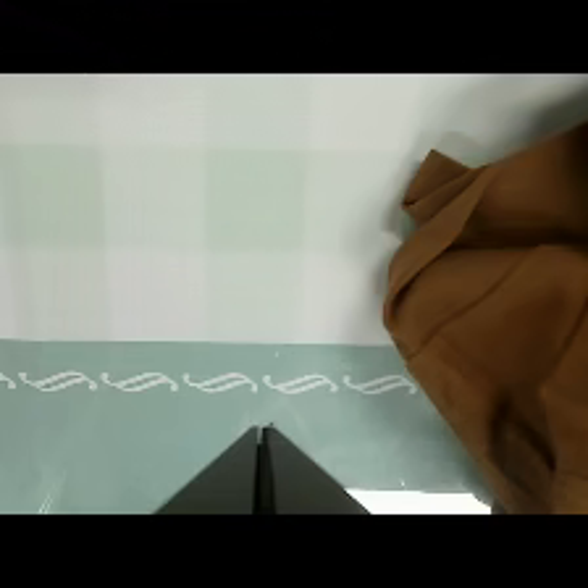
pixel x=513, y=447 depth value (metres) = 0.272
pixel x=421, y=458 z distance from camera (metres) = 0.302
nearest to cam (pixel x=242, y=101|pixel x=211, y=442) = pixel x=242, y=101
pixel x=240, y=450 depth value (metres) = 0.173
pixel x=35, y=489 distance to camera (metres) = 0.296
pixel x=397, y=481 z-depth (metres) = 0.304
pixel x=240, y=450 ↔ pixel x=421, y=458 distance (metres) = 0.159
distance pixel x=513, y=447 to pixel x=397, y=481 (metres) = 0.059
